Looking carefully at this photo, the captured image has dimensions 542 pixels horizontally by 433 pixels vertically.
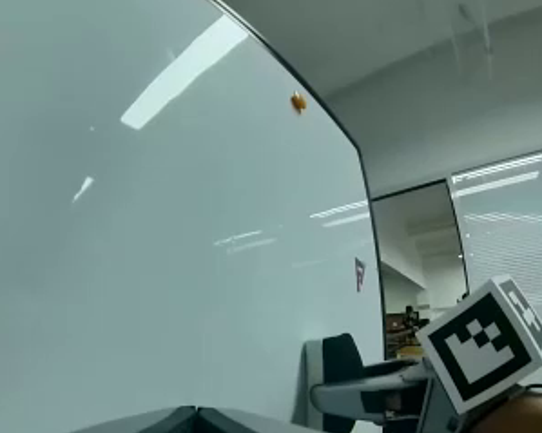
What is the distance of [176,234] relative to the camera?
0.562 ft

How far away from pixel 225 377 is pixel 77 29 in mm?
272

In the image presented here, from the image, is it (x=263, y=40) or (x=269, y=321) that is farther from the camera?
(x=263, y=40)

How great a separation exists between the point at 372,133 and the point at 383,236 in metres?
1.005

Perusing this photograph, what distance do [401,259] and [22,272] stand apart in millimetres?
2888

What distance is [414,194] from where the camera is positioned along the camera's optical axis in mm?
2600

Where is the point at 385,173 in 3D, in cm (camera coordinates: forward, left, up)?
(266.1, -107.8, 42.5)

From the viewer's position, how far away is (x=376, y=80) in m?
2.802

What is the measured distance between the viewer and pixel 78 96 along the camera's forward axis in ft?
0.455

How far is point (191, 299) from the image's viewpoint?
0.165 m

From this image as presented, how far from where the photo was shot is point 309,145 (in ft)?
1.360

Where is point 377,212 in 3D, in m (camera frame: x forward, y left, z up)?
(2.792, -1.062, 0.055)

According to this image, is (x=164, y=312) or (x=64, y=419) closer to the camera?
(x=64, y=419)

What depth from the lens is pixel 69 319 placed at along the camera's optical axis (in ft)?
0.328

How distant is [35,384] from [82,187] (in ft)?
0.344

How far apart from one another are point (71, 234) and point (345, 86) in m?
3.226

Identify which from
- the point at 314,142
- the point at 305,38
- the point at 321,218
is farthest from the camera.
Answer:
the point at 305,38

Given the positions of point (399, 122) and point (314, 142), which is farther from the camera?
point (399, 122)

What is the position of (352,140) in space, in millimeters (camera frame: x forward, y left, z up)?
(671, -194, 181)

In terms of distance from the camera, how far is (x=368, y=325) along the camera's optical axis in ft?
1.516

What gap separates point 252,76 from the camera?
1.100 ft

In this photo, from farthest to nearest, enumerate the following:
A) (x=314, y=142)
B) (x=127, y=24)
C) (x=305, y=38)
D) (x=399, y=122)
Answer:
(x=399, y=122), (x=305, y=38), (x=314, y=142), (x=127, y=24)

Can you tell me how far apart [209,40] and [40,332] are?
0.316 meters
